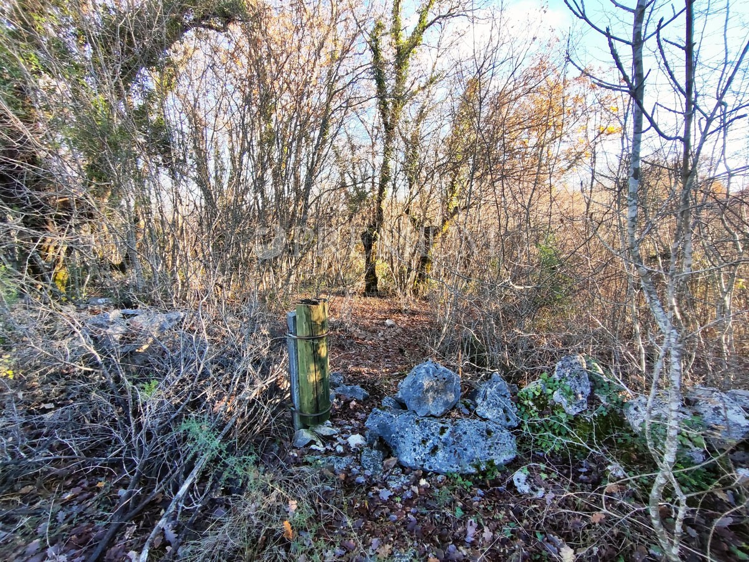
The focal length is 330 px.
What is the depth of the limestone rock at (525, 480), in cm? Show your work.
Edges: (517, 470), (540, 498)
Physical size: about 26.0 cm
Size in the image = sqrt((540 - 517)^2 + (498 - 470)^2) = 36 px
Distance = focal length * physical size / size in the image = 330 * 26.0 / 36 = 238.3 cm
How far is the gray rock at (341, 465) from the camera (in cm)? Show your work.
Edges: (326, 461), (353, 460)
Physical size: about 21.2 cm
Size in the image = sqrt((353 - 326)^2 + (461 - 460)^2) = 27 px
Distance = focal length * physical size / size in the image = 330 * 21.2 / 27 = 259.1 cm
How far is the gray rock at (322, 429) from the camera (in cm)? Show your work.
Edges: (310, 429), (337, 433)
Physical size: about 24.5 cm
Size in the image = sqrt((337 - 310)^2 + (433 - 429)^2) = 27 px
Distance = focal length * physical size / size in the image = 330 * 24.5 / 27 = 299.4 cm
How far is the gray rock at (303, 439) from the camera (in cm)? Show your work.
Edges: (293, 438), (317, 438)
Physical size: about 20.5 cm
Size in the image = 317 - 293 = 24 px
Distance = focal length * physical size / size in the image = 330 * 20.5 / 24 = 281.9 cm
